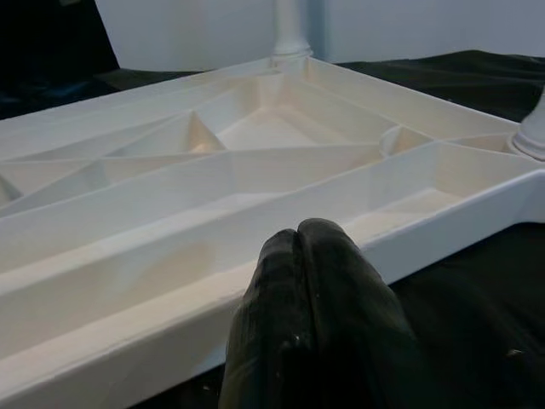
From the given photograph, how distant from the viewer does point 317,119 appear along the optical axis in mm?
303

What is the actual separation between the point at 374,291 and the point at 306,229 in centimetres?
2.3

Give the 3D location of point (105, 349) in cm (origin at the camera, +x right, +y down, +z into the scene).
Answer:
(-5.0, 4.4, 10.2)

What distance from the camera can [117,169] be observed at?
0.695 feet

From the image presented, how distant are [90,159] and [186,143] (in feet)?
0.26

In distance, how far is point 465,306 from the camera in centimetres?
13.7

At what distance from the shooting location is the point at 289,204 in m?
0.15

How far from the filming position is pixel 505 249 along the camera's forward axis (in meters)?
0.16

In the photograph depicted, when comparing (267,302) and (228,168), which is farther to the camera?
(228,168)

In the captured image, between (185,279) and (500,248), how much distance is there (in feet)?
0.48

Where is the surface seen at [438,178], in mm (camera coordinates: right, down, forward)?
(92, -12, 192)

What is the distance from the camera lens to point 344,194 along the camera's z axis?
0.551ft

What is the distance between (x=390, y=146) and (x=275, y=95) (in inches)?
5.89

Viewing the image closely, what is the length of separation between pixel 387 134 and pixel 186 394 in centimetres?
17.3

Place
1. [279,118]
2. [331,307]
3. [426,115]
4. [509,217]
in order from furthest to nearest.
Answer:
[279,118] → [426,115] → [509,217] → [331,307]

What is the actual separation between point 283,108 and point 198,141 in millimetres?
92

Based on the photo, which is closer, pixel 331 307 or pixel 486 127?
pixel 331 307

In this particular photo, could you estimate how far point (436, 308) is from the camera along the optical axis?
13.9 centimetres

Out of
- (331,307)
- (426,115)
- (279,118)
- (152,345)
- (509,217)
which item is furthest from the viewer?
(279,118)

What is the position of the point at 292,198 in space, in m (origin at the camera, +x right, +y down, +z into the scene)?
(0.009, -0.001, 0.155)

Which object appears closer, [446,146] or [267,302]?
[267,302]

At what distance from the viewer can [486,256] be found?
15.9cm

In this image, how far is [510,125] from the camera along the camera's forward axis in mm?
182
